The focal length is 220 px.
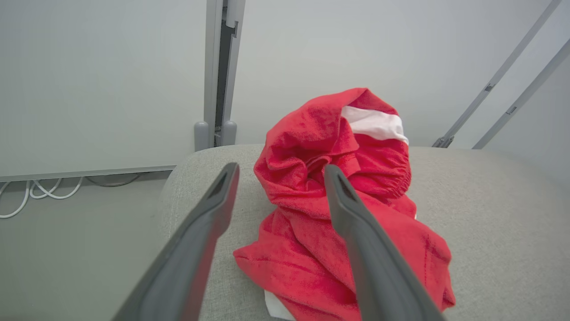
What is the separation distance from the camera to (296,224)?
0.583ft

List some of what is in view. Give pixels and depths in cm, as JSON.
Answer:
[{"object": "red clothing", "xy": [310, 205], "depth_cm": 17.0}]

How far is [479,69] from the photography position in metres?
0.818

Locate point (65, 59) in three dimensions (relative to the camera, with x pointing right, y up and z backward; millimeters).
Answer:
(-431, 197, -406)

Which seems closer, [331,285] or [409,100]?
[331,285]

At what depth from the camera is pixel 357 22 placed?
548mm

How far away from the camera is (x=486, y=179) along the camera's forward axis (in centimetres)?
48.8

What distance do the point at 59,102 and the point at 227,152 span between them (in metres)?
0.414

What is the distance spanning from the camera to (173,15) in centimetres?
42.5

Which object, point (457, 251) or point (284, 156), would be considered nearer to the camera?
point (284, 156)

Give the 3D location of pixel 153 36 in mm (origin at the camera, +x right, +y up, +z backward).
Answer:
(-265, 251, -436)

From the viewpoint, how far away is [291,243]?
17.8cm

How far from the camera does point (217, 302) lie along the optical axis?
0.647 feet

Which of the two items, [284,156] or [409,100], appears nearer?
[284,156]

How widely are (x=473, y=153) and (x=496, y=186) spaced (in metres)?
0.166

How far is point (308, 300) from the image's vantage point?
15.4 centimetres

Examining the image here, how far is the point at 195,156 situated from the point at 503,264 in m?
0.495
